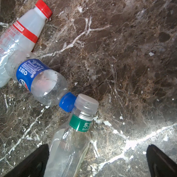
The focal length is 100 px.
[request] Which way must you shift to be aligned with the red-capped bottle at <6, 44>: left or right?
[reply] Left.
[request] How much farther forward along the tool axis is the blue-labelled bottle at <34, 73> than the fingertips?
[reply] Roughly 105mm.
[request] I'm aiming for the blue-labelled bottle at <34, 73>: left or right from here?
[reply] The answer is left.
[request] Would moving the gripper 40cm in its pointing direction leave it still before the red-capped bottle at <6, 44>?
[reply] no
